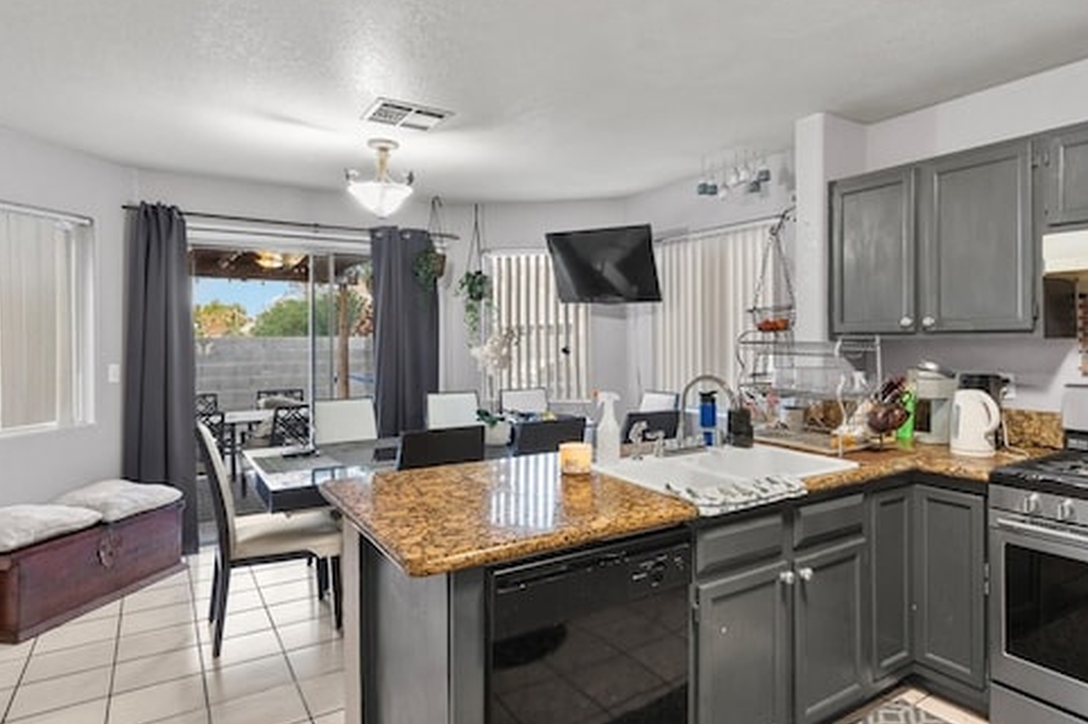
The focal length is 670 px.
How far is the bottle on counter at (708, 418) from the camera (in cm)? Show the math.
Endpoints: (707, 390), (707, 446)
Actual size ≈ 24.4 cm
Apparent size = 446 - 390 = 56 px
Distance from the camera = focal length × actual size / apparent size = 670 × 24.4 / 56 = 291.9 cm
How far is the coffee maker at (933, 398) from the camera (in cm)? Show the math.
Endpoints: (935, 362), (923, 443)
Actual size ≈ 36.1 cm
Apparent size = √((935 - 923)² + (443 - 362)²) = 82 px
Distance from the camera = focal length × actual size / apparent size = 670 × 36.1 / 82 = 295.0 cm
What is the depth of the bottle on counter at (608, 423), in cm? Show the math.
Endpoints: (607, 391), (607, 464)
Actual size ≈ 26.5 cm
Apparent size = 464 - 391 = 73 px
Distance from the camera = focal length × actual size / apparent size = 670 × 26.5 / 73 = 243.2 cm
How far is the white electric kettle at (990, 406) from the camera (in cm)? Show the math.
Endpoints: (979, 373), (979, 455)
Actual size ≈ 32.9 cm
Apparent size = 455 - 373 = 82 px
Distance from the camera = focal length × actual size / apparent size = 670 × 32.9 / 82 = 268.8 cm
